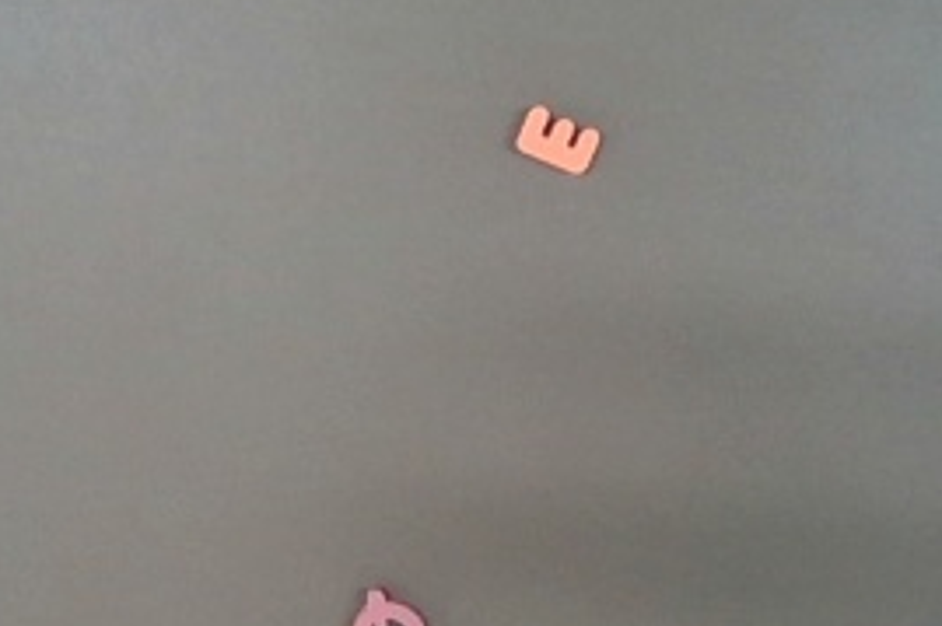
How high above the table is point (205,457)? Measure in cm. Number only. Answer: 0.0
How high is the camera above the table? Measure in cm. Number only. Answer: 59.2
